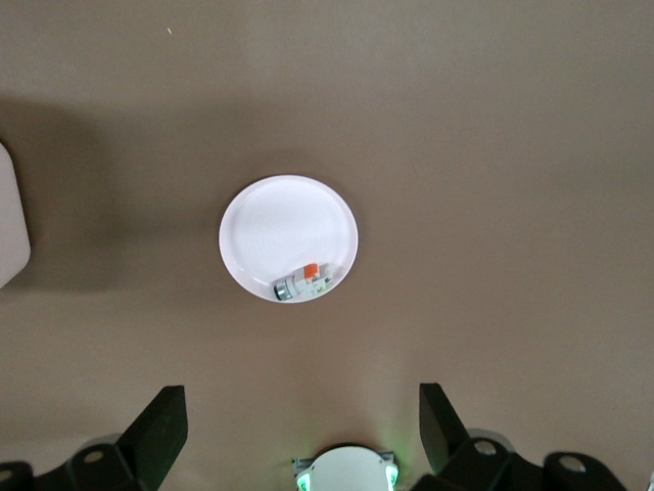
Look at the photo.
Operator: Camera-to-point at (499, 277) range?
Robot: Approx. 0.59 meters.
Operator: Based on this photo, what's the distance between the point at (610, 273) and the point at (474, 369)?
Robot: Approx. 0.26 meters.
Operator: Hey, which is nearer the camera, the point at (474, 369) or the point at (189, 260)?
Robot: The point at (189, 260).
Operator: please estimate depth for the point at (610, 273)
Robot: Approx. 0.60 meters.
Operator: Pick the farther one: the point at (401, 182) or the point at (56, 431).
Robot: The point at (56, 431).
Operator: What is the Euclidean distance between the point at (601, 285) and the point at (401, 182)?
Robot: Approx. 0.37 meters.
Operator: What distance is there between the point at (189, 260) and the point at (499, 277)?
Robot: Approx. 0.45 meters.
